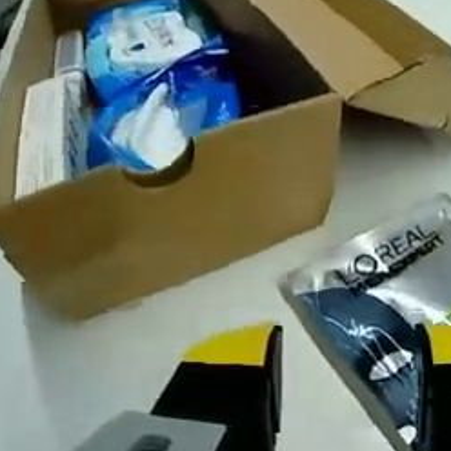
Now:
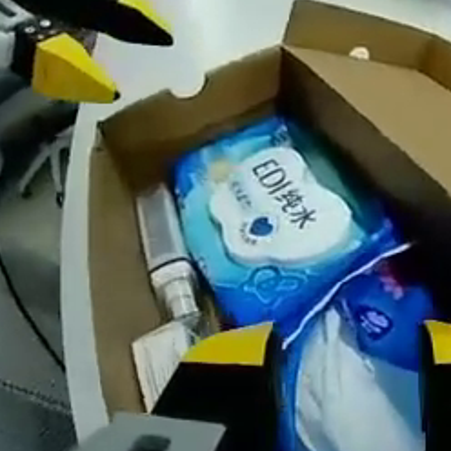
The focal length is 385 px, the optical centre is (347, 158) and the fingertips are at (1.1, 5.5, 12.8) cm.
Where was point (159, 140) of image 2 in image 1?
[84, 0]
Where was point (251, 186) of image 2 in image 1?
[140, 29]
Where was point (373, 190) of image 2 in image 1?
[221, 29]
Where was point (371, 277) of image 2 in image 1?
[197, 70]
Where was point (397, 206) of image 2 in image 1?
[233, 35]
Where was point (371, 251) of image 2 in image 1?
[199, 51]
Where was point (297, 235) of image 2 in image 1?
[159, 51]
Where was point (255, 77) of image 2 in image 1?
out of view
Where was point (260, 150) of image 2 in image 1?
[155, 13]
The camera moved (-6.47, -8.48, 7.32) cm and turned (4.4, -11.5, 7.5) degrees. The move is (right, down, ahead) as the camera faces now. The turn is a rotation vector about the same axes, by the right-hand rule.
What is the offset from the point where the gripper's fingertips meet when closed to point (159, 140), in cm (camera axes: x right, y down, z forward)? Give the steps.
Same point in image 1: (84, 0)
Lens distortion: too large to triangulate
Depth by eye ≈ 26.1 cm
Right of the camera ≈ -14.0 cm
Down from the camera ≈ -1.3 cm
Offset = (right, down, depth) - fingertips = (-14.0, -1.3, 26.1) - (1.1, 5.5, 12.8) = (-15.1, -6.8, 13.3) cm
Between the fingers? no
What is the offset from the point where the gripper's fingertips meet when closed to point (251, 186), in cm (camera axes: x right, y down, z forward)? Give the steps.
Same point in image 1: (140, 29)
Lens distortion: too large to triangulate
Depth by eye ≈ 24.4 cm
Right of the camera = (x - centre x) × depth / focal length = (251 - 347) × 24.4 / 385 = -6.1 cm
Down from the camera = (y - centre y) × depth / focal length = (186 - 158) × 24.4 / 385 = 1.8 cm
Offset = (right, down, depth) - fingertips = (-6.1, 1.8, 24.4) - (1.1, 5.5, 12.8) = (-7.2, -3.7, 11.6) cm
Between the fingers? no
